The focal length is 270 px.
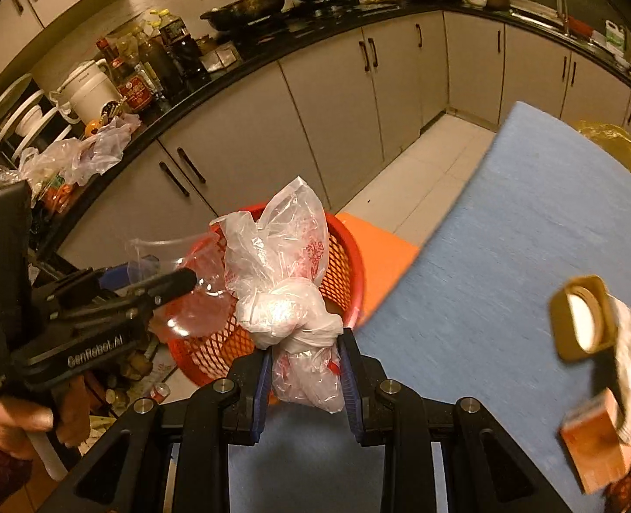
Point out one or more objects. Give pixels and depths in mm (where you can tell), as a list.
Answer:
- small brown carton [594,444]
- blue-covered table [526,235]: 201 mm

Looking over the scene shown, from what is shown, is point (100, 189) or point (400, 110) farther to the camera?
point (400, 110)

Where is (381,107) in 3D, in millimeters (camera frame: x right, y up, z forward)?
(291, 646, 1009)

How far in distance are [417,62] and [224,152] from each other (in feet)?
3.452

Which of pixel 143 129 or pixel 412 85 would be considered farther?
pixel 412 85

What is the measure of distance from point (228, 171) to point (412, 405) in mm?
752

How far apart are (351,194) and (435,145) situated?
0.633 m

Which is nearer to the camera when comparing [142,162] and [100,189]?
[100,189]

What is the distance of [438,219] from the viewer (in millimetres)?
1077

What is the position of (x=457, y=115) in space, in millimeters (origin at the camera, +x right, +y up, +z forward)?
(941, 922, 1402)

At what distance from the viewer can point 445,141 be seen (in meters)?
1.315

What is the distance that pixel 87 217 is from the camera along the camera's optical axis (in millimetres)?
462

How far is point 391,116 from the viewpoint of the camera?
3.565 feet

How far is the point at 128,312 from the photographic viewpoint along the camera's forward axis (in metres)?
0.116

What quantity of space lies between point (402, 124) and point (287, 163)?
726mm

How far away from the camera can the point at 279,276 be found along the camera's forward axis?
4.09 inches

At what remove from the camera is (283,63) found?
0.612m

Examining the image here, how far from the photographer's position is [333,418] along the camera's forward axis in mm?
168
